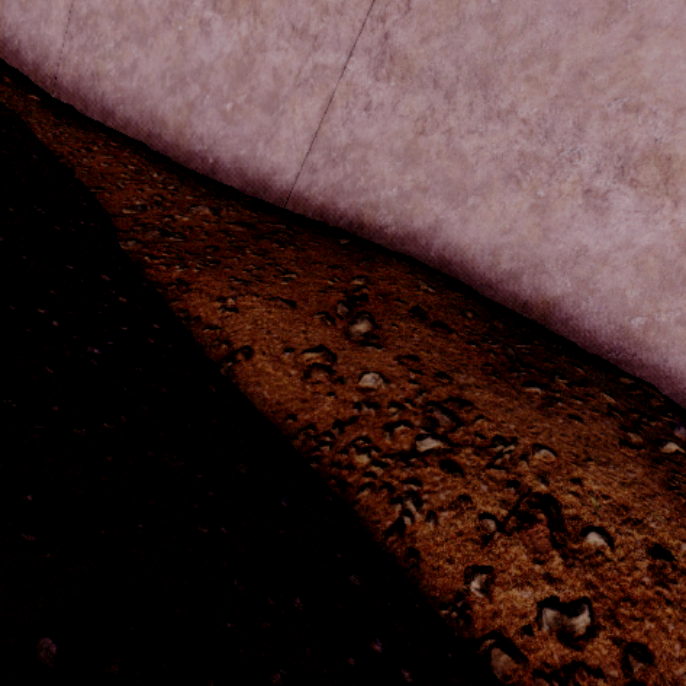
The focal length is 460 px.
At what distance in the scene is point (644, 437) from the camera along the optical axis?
8.10 ft

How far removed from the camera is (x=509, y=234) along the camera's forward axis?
3.51 metres

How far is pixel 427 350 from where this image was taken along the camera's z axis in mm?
2633

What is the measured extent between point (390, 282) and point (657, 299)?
1715 mm

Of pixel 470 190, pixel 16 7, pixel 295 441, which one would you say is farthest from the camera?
pixel 16 7

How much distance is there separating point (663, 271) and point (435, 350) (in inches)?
66.1

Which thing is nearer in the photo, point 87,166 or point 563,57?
point 563,57

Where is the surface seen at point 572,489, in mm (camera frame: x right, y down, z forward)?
(945, 613, 2005)

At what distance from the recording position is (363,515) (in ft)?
6.16

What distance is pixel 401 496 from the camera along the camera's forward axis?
76.0 inches

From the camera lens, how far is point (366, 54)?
3845 millimetres

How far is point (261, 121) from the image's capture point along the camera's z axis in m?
4.37

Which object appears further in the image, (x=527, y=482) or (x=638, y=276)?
(x=638, y=276)

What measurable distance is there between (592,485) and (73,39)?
704cm

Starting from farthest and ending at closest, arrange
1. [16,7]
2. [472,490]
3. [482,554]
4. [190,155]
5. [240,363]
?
[16,7] > [190,155] > [240,363] > [472,490] > [482,554]

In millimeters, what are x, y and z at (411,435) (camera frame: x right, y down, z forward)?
(303, 427, 2145)

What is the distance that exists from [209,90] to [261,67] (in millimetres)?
663

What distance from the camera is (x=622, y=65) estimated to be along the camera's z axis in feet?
10.2

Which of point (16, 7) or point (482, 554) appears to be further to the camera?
point (16, 7)

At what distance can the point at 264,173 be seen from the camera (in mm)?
4421

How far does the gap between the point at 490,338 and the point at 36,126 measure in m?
5.13

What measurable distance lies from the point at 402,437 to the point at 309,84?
3.40 m

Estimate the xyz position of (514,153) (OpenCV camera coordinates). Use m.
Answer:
(1.22, -1.36, 3.44)
